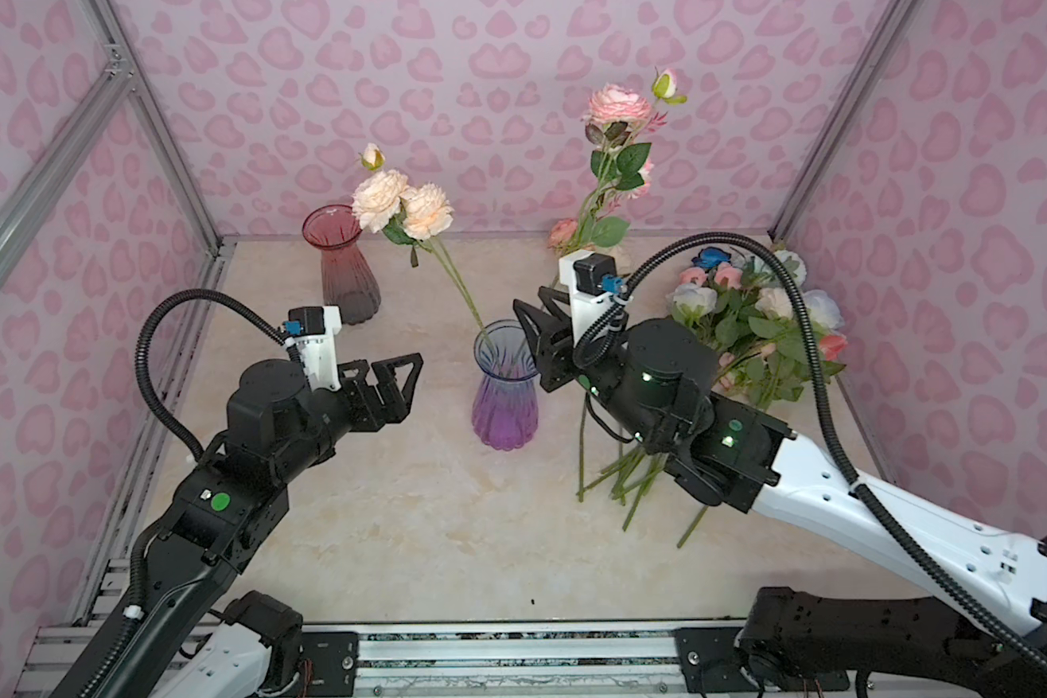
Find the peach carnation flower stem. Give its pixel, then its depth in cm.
(411, 216), 70.5 cm
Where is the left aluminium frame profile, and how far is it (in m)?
(123, 82), 0.907 m
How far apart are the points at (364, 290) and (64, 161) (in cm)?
47.0
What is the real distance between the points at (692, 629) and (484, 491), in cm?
32.2
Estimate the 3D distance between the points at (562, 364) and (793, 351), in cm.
59.5
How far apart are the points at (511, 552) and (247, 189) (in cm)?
82.8
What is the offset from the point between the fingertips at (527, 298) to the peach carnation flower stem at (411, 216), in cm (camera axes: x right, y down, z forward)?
-13.4, -9.5, 3.7
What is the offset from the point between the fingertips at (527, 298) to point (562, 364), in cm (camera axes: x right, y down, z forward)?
2.6, 6.4, -8.1
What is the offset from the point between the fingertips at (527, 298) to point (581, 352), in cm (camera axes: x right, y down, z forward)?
3.6, 4.7, -12.6
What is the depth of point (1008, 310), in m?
0.764
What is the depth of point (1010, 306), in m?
0.762
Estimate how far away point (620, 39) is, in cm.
95.8
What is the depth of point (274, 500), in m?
0.522
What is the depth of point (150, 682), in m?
0.450
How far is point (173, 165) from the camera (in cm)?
109.4
